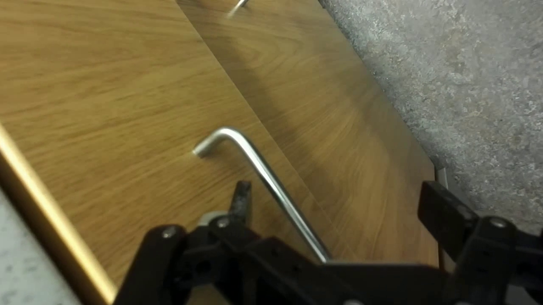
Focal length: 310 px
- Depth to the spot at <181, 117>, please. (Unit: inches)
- 7.3in.
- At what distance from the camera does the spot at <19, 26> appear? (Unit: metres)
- 0.141m.
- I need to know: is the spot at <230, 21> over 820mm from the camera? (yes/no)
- No.
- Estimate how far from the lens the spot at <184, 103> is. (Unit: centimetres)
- 19.3cm.
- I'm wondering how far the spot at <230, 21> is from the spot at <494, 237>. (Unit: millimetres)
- 323mm.
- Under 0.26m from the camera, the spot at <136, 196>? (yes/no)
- Yes.
